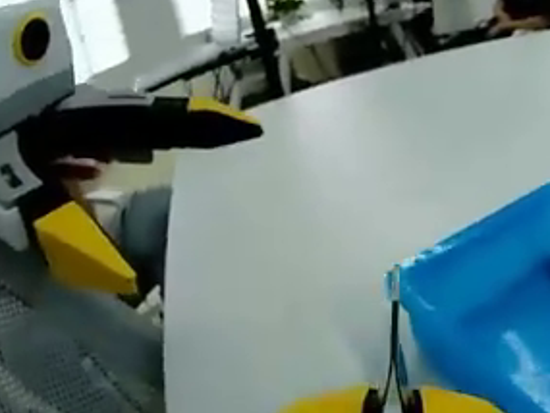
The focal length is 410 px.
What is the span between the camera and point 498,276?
0.200 metres

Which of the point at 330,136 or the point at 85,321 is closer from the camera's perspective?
the point at 85,321

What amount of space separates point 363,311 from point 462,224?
103 millimetres

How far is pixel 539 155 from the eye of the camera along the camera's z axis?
31.6 centimetres

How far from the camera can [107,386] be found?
0.222 meters

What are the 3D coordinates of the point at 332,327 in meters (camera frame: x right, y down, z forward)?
(0.032, 0.072, 0.236)

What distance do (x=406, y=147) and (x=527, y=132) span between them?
13.4cm

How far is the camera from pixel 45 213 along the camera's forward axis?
14.0cm

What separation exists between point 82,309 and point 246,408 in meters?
0.124

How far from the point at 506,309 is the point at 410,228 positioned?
0.110 metres

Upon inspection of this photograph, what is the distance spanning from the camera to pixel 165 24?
3695 mm

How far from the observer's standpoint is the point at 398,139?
0.436m

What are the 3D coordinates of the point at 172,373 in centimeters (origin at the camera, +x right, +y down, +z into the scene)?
(-7.1, 10.5, 24.3)

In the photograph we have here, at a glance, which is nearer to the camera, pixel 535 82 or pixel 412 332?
pixel 412 332

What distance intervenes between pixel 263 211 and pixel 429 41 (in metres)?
2.136

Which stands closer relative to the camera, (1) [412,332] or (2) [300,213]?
(1) [412,332]

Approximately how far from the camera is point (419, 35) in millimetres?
2078

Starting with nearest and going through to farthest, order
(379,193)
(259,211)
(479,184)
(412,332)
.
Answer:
1. (412,332)
2. (479,184)
3. (379,193)
4. (259,211)

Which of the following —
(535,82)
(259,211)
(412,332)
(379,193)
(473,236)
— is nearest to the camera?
(473,236)

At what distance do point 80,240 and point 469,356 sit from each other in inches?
5.87

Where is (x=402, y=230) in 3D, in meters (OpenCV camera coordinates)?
(0.094, 0.019, 0.293)

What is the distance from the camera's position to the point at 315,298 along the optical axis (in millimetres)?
263

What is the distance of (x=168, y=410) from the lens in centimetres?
21.7
